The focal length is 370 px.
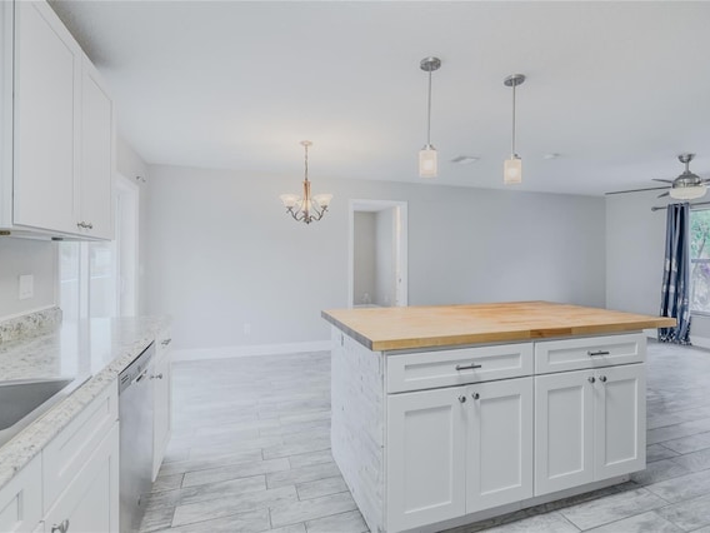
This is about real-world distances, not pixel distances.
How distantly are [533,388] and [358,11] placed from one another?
1968 mm

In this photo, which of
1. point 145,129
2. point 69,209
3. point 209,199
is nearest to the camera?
point 69,209

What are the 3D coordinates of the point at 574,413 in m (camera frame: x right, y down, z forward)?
(1.11, 0.74, 1.89)

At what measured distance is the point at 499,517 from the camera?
1849 millimetres

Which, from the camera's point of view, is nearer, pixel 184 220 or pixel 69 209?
pixel 69 209

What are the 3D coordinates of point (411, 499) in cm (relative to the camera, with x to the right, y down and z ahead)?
(24, 100, 160)

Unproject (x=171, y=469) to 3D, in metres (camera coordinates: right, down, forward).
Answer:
(-1.11, 1.24, 2.24)

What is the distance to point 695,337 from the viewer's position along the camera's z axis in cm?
559

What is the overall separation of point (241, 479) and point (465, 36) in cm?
275

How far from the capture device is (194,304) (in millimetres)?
4651

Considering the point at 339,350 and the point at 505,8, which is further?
the point at 339,350

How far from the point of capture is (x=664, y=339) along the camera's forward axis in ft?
19.1

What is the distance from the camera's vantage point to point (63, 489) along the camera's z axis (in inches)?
38.3

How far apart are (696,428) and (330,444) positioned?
2.80 m

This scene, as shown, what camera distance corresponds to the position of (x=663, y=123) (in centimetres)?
316

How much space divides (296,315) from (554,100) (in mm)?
3735

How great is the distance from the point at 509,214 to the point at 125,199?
5.56 meters

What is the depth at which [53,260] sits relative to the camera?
2159 millimetres

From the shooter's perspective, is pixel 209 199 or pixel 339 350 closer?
pixel 339 350

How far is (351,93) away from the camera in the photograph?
8.41 ft

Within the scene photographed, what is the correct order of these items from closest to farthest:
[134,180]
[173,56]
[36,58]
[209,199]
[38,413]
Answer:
[38,413] → [36,58] → [173,56] → [134,180] → [209,199]

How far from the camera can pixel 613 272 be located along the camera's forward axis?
22.5 feet

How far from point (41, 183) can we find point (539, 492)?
258cm
